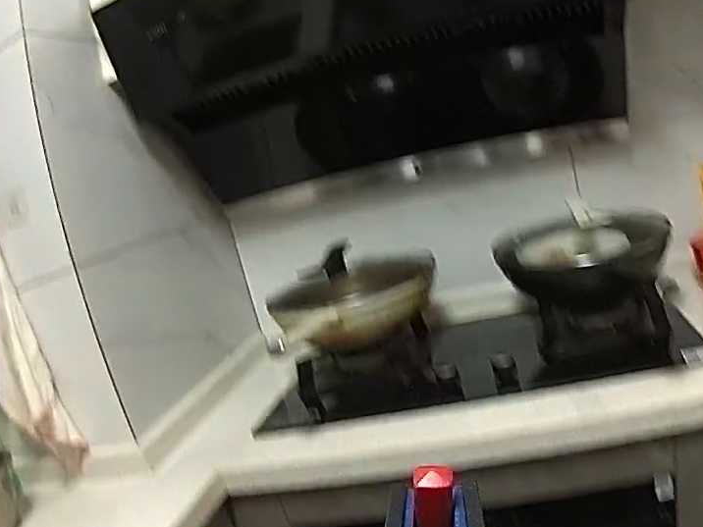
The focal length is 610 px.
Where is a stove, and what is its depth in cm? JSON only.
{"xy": [548, 346], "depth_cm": 104.4}
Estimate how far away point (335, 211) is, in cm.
134.1
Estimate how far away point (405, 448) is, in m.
0.84
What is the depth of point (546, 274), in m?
0.98
